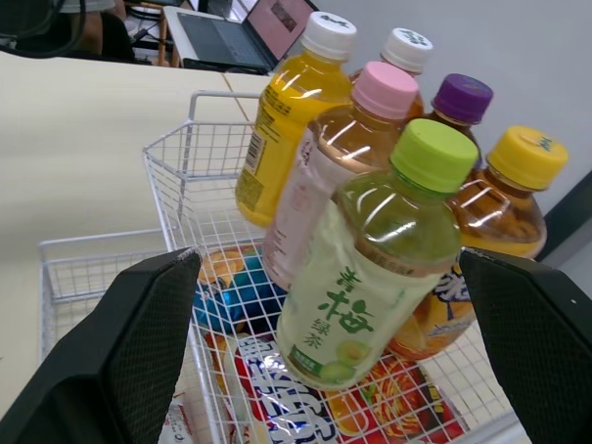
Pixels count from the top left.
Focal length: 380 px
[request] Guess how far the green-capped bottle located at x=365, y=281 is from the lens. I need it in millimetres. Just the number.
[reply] 161
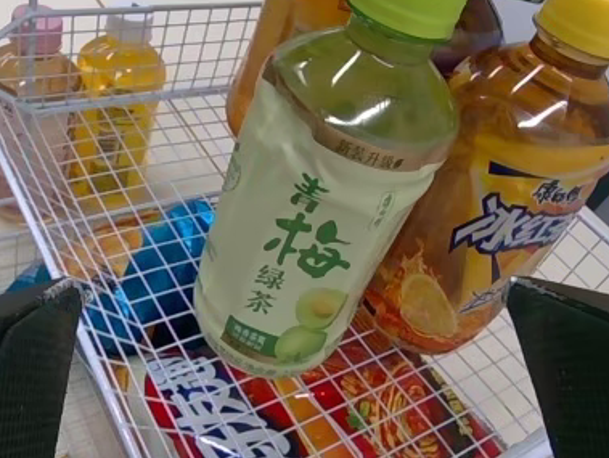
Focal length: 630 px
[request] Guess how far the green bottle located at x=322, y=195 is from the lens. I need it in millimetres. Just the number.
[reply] 177
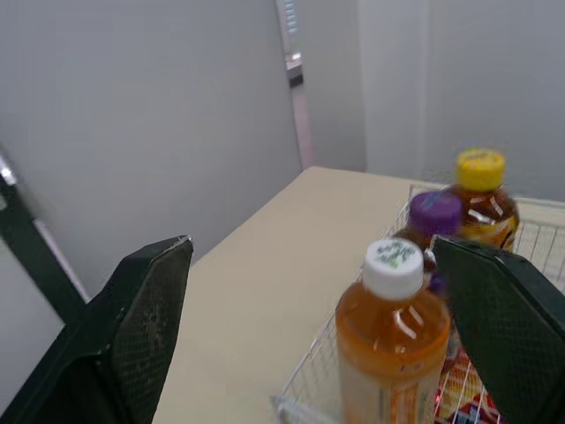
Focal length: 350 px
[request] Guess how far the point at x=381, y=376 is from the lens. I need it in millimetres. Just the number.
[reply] 189
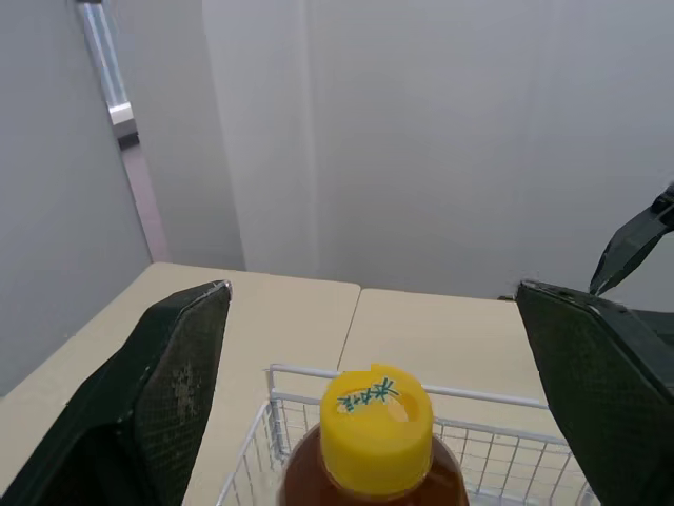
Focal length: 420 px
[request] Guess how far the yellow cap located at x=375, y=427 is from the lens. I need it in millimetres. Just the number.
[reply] 95
